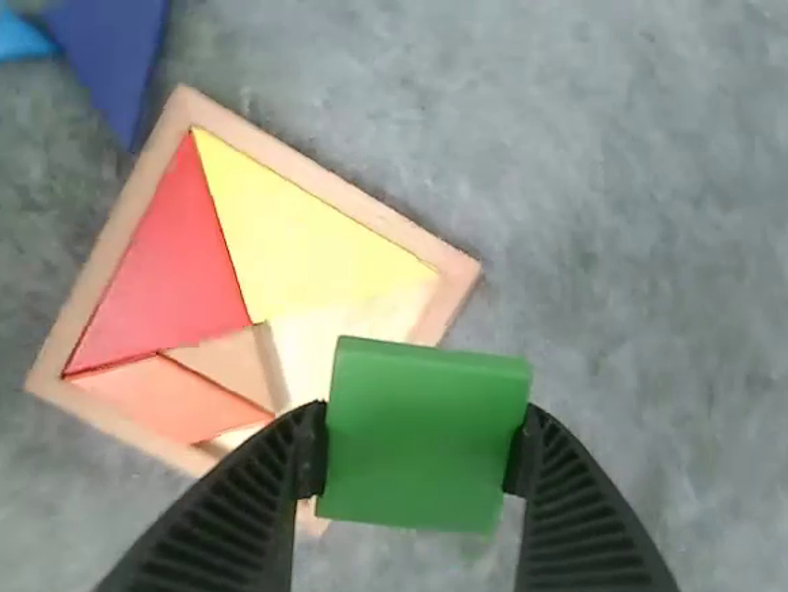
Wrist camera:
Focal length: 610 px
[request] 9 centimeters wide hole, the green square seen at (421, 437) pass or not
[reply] Yes
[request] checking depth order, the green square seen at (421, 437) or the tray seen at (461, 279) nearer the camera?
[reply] The green square
